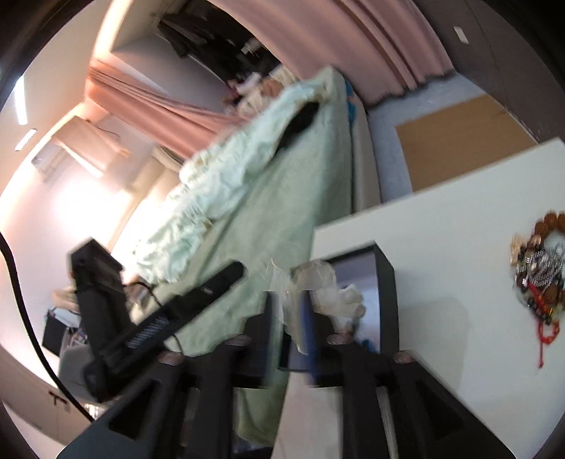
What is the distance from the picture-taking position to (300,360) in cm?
19.0

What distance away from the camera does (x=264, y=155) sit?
0.672 metres

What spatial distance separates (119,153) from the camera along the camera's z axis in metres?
1.653

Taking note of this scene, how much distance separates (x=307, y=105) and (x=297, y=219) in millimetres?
495

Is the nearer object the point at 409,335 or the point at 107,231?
the point at 409,335

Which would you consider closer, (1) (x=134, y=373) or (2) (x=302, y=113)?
(1) (x=134, y=373)

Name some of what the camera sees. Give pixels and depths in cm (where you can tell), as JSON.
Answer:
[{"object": "box", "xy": [384, 282], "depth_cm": 17.1}, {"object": "pouch", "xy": [317, 286]}]

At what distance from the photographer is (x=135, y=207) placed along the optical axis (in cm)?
175.7

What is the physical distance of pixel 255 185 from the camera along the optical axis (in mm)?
664

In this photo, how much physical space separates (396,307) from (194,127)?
213.6 cm

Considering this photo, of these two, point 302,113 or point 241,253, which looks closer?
point 241,253

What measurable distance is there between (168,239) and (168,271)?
0.259 meters

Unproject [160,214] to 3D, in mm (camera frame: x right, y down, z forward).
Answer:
(-840, -194, 1277)

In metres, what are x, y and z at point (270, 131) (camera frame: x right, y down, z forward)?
(-0.052, -0.386, 0.679)

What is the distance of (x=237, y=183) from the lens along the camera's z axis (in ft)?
2.308

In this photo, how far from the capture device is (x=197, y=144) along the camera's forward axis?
6.193 feet

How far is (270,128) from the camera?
0.685m

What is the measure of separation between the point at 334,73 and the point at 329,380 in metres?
1.400
